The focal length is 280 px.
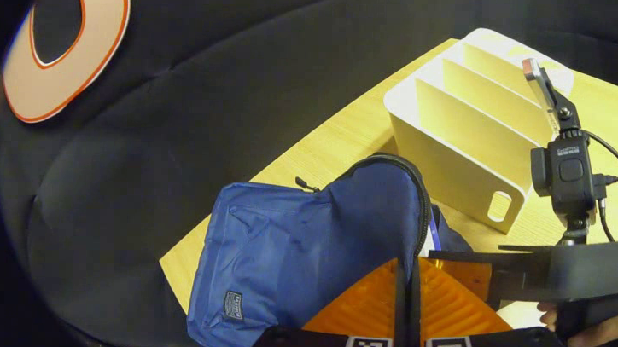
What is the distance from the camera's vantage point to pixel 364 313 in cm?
9.0

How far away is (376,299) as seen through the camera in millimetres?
98

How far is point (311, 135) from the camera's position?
1.956 ft

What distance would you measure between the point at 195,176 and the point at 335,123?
32.3 cm

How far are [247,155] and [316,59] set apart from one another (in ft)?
0.793

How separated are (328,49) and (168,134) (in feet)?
1.073

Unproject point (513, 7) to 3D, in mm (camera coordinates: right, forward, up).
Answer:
(704, 620, 722)

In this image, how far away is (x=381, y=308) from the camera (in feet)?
0.298

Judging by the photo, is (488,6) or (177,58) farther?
(488,6)

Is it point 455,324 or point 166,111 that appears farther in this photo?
point 166,111

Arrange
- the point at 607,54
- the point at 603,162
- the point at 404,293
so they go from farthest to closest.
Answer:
1. the point at 607,54
2. the point at 603,162
3. the point at 404,293

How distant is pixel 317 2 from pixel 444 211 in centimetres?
46.2

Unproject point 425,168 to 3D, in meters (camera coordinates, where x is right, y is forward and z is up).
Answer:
(0.177, 0.390, 0.008)

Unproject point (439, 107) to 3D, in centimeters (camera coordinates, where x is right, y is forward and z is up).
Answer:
(20.3, 38.5, 11.9)

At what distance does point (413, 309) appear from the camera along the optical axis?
86 millimetres

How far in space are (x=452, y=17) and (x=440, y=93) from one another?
0.491m

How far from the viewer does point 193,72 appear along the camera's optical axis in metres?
0.345

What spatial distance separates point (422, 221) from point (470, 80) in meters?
0.389

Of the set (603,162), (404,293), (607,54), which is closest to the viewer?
(404,293)

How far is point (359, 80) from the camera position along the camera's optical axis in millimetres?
567

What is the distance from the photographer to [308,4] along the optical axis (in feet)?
1.223

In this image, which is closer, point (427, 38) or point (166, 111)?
point (166, 111)

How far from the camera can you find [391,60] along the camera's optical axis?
0.579m
